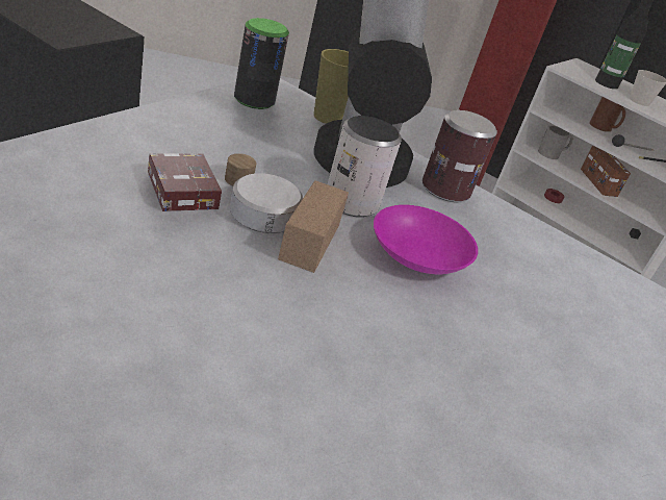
As for the box at [312, 226] and the cup at [332, 85], the farther away is the cup.
In camera coordinates, the cylinder at [238, 167] has a depth of 86.1 cm.
The depth at the spot at pixel [340, 105] is 106.9 cm.
The estimated depth of the spot at pixel [445, 221] from the camera is 88.3 cm.
The distance separating the box at [312, 226] and the spot at pixel [327, 245] is roughly 5.6 cm.
